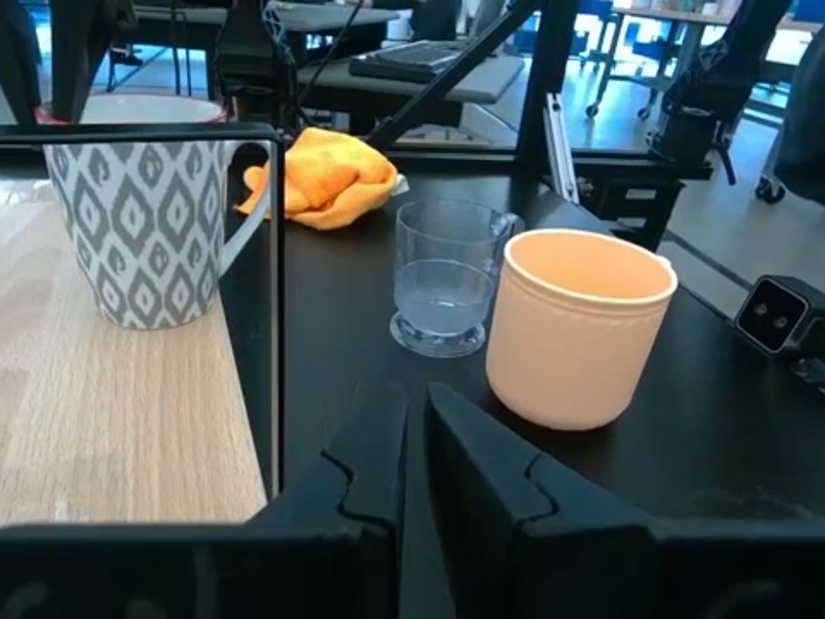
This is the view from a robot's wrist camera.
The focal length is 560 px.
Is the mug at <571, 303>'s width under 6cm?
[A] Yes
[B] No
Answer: B
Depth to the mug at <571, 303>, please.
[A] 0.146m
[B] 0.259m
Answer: B
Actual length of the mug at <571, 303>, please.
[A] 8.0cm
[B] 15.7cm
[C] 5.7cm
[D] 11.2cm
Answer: D
